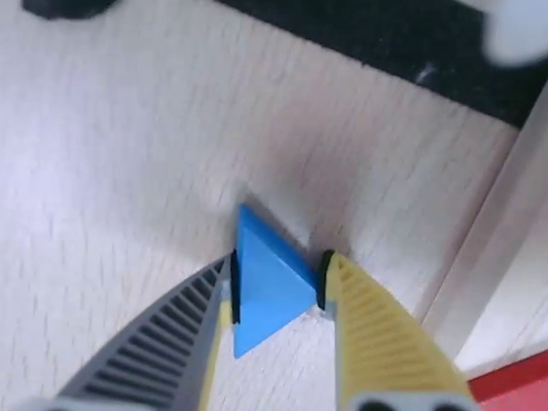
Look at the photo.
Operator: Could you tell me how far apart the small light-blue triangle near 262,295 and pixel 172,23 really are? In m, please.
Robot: 0.07 m
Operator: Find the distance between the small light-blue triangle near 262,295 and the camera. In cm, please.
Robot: 12 cm
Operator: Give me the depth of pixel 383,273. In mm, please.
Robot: 123 mm
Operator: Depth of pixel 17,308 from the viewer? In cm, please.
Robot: 12 cm
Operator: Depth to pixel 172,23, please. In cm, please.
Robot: 9 cm
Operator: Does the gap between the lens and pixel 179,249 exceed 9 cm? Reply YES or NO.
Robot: YES
